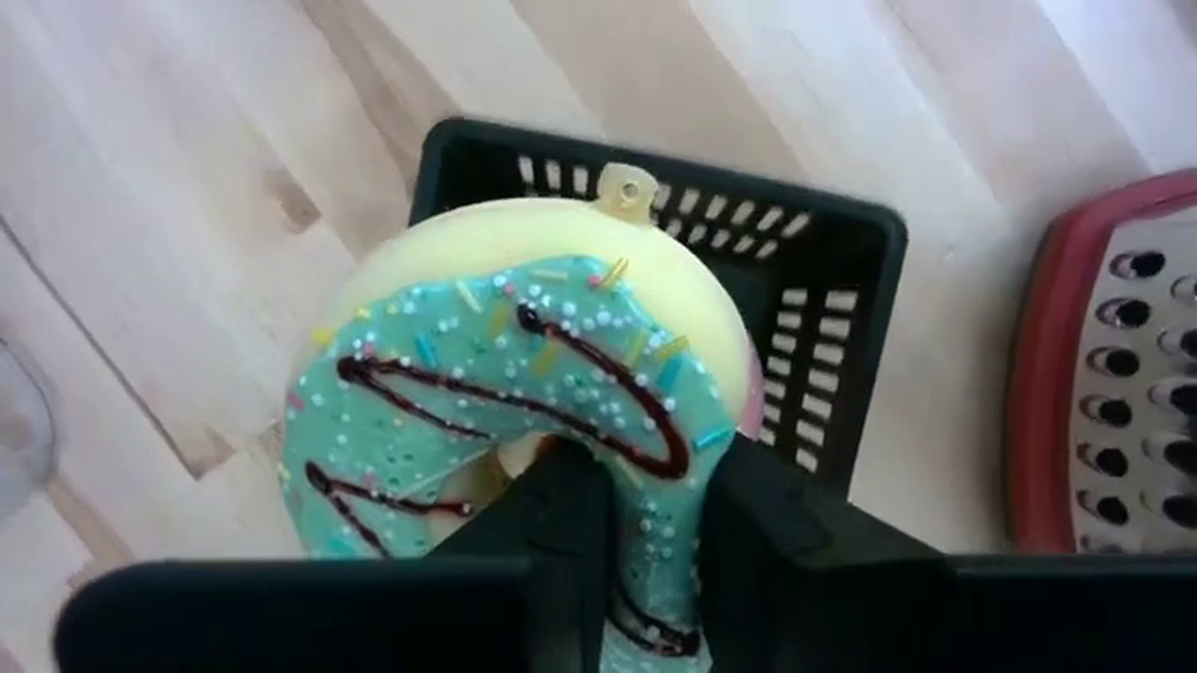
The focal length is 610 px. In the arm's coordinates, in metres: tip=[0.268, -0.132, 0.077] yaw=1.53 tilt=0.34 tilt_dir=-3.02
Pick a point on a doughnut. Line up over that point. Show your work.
Doughnut: at (530, 324)
Spot straight below the gripper: (655, 433)
Offset right in the picture ≈ -0.018 m
Offset up in the picture ≈ 0.019 m
Picture right, in the arm's axes = (cos(yaw), sin(yaw)) = (cos(1.53), sin(1.53)) = (0.041, 0.999)
Picture up, in the arm's axes = (-sin(yaw), cos(yaw)) = (-0.999, 0.041)
Move = offset right * picture right + offset up * picture up = -0.018 * (0.041, 0.999) + 0.019 * (-0.999, 0.041) = (-0.020, -0.017) m
Goal = tip + move = (0.268, -0.132) + (-0.020, -0.017) = (0.248, -0.149) m
Distance to move = sqrt((-0.020)^2 + (-0.017)^2) = 0.026 m
Lined up before moving (within 0.02 m)? 0.026 >= 0.02, so no
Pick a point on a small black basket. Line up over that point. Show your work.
Small black basket: at (799, 245)
Spot straight below the gripper: (655, 433)
Offset right in the picture ≈ 0.040 m
Offset up in the picture ≈ 0.041 m
Picture right, in the arm's axes = (cos(yaw), sin(yaw)) = (cos(1.53), sin(1.53)) = (0.041, 0.999)
Picture up, in the arm's axes = (-sin(yaw), cos(yaw)) = (-0.999, 0.041)
Move = offset right * picture right + offset up * picture up = 0.040 * (0.041, 0.999) + 0.041 * (-0.999, 0.041) = (-0.039, 0.042) m
Goal = tip + move = (0.268, -0.132) + (-0.039, 0.042) = (0.229, -0.090) m
Distance to move = sqrt((-0.039)^2 + 0.042^2) = 0.057 m
Lined up before moving (within 0.02 m)? 0.057 >= 0.02, so no
